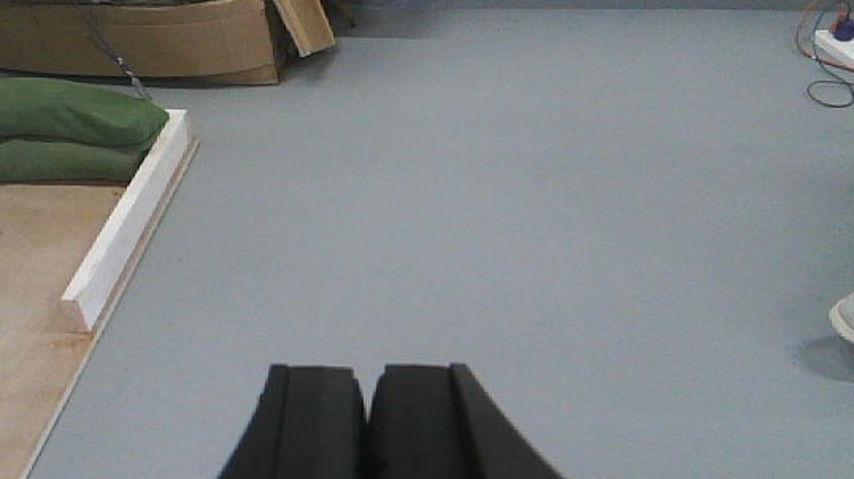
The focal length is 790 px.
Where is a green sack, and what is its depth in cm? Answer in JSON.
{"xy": [3, 108], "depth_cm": 169.0}
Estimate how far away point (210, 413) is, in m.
1.25
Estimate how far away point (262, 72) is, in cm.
212.8
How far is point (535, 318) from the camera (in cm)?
140.6
